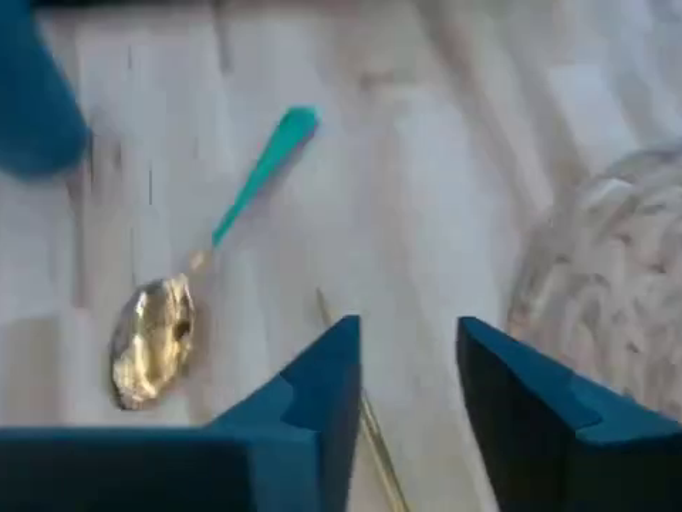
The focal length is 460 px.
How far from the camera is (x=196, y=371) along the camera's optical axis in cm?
23.8

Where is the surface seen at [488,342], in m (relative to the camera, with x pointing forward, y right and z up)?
(0.087, 0.029, -0.017)

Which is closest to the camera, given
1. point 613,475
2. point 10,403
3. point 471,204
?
point 613,475

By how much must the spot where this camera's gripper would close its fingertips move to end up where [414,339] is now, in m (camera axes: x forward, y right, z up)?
(0.138, 0.022, -0.025)

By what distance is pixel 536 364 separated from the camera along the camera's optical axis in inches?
3.00

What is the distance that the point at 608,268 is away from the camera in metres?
0.252

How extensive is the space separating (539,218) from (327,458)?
0.251 meters

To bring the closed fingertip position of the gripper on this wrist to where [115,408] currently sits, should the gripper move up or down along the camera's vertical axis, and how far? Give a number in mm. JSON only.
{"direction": "down", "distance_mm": 55}

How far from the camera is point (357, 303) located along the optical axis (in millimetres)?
253

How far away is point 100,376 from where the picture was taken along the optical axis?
0.237 m

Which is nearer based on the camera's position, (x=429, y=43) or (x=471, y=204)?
(x=471, y=204)

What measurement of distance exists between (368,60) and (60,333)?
0.251m

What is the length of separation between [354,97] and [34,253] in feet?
0.687

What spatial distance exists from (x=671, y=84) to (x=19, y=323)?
0.444 metres

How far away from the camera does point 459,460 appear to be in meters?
0.223

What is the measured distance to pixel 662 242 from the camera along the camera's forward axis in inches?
10.19

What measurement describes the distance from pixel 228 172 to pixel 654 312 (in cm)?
25.8

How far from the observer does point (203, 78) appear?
1.018ft

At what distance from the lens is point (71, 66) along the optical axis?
1.021 feet

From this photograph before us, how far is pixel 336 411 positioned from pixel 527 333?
0.650ft

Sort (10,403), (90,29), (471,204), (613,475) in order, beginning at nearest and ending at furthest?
1. (613,475)
2. (10,403)
3. (471,204)
4. (90,29)

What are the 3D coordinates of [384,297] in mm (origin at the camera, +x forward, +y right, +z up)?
(254, 24, -23)

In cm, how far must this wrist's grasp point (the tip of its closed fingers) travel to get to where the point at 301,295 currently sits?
15.1

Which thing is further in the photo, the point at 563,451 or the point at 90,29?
the point at 90,29

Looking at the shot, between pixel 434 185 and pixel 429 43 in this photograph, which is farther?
pixel 429 43

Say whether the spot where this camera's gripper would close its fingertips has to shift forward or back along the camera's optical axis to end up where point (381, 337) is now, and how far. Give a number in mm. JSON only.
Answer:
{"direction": "forward", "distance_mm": 138}

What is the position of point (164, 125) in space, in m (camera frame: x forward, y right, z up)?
(0.295, -0.109, 0.081)
